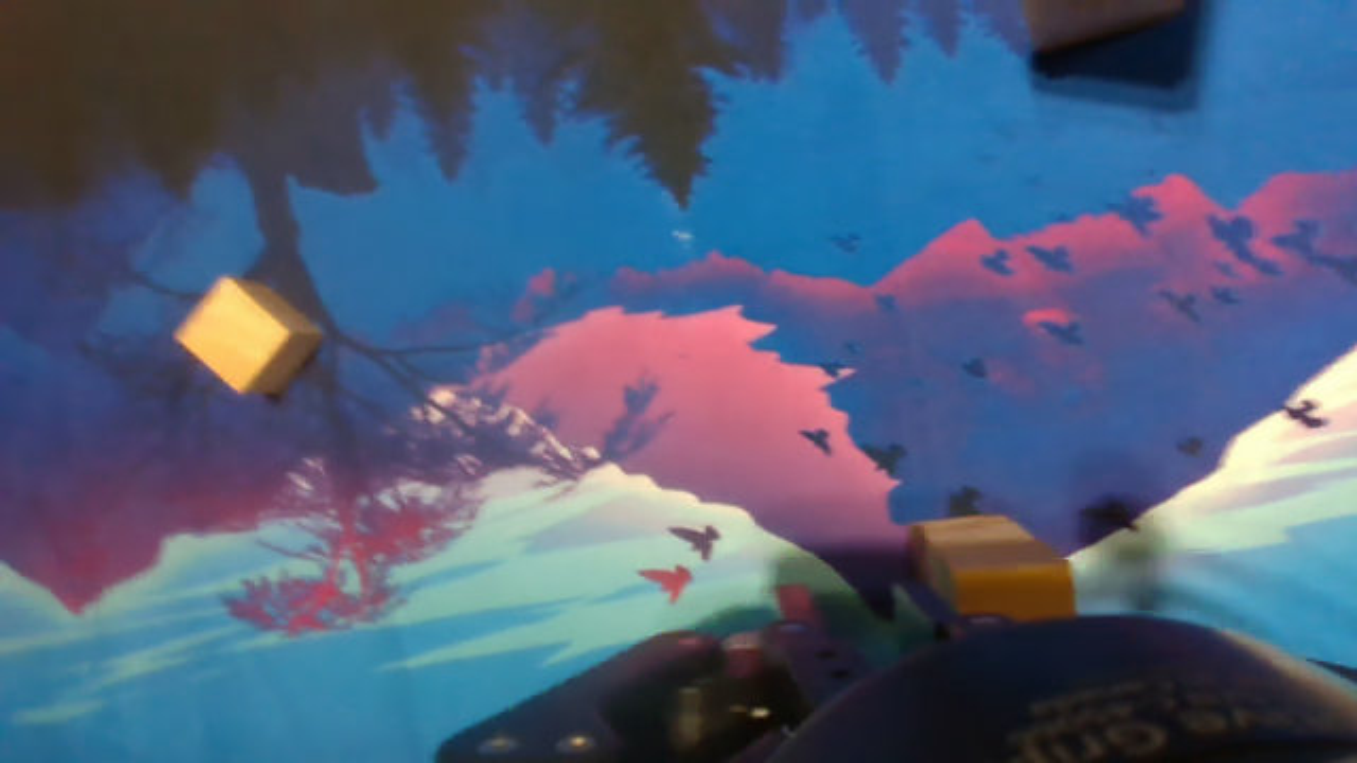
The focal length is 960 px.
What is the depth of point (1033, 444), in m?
0.361
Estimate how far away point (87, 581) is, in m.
0.388
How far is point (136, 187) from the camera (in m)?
0.380
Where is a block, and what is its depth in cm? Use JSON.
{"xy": [247, 331], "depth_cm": 34.8}
